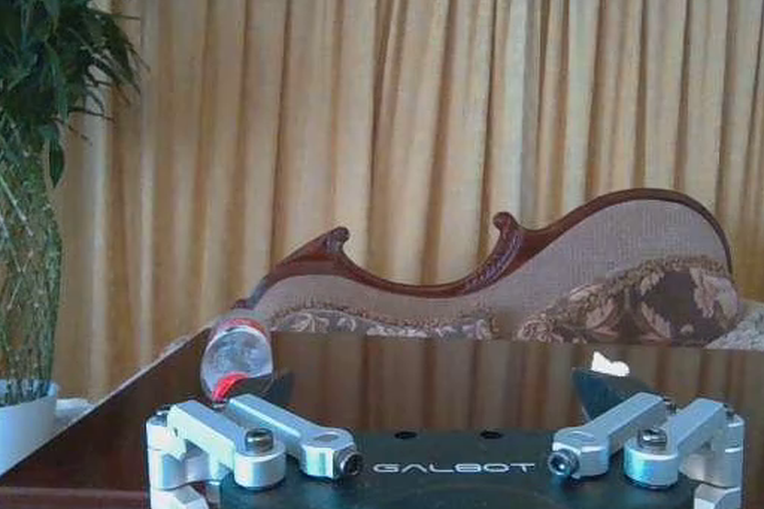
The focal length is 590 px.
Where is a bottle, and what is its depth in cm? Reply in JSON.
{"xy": [239, 356], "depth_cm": 52.1}
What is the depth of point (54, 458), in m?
0.405
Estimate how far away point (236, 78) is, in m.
2.424
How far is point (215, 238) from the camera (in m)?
2.466
